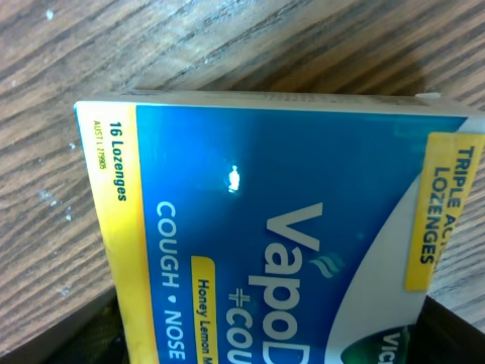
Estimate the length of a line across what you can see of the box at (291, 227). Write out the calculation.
Physical size ≈ 6.9 cm
Edge pixels: (101, 227), (453, 227)
Apparent size = 453 - 101 = 352 px
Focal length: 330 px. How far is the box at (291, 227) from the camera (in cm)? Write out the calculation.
Distance = focal length * physical size / apparent size = 330 * 6.9 / 352 = 6.5 cm
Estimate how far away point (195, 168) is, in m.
0.060
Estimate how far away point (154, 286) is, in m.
0.070
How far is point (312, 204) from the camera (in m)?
0.061
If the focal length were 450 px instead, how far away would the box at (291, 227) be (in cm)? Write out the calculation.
Distance = focal length * physical size / apparent size = 450 * 6.9 / 352 = 8.8 cm
